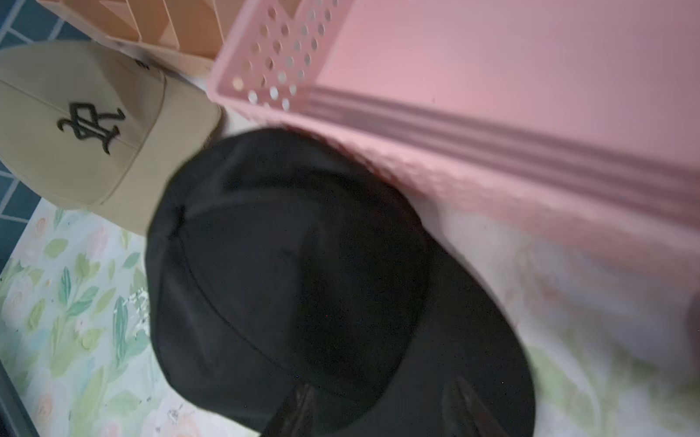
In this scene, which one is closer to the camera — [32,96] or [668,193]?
[668,193]

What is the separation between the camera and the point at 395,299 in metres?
0.164

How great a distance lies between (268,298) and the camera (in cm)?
14.0

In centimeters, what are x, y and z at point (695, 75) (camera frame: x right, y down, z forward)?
(21.2, -8.2, 16.6)

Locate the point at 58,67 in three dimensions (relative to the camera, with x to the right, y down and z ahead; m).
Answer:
(-0.285, -0.138, 0.313)

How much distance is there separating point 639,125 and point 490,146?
8.7cm

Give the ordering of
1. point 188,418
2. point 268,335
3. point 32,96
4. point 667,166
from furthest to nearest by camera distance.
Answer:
point 32,96
point 188,418
point 667,166
point 268,335

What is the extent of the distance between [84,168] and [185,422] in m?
0.259

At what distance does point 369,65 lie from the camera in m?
0.280

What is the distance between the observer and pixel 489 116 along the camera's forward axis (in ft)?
0.708

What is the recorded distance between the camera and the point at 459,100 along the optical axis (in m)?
0.229

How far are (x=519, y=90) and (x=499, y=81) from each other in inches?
0.66

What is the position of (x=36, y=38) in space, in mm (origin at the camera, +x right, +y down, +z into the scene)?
(-471, -253, 485)

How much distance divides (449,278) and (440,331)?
3.1 centimetres

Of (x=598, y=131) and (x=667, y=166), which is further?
(x=598, y=131)

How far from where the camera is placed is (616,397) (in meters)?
0.146

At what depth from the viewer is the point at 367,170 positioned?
18.6cm

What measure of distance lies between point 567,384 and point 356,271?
134mm

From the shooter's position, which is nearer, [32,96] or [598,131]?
[598,131]

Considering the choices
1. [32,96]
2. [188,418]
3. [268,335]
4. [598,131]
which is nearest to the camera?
[268,335]

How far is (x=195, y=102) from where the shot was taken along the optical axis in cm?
34.9

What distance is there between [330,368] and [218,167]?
119 millimetres

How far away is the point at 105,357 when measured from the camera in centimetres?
32.8
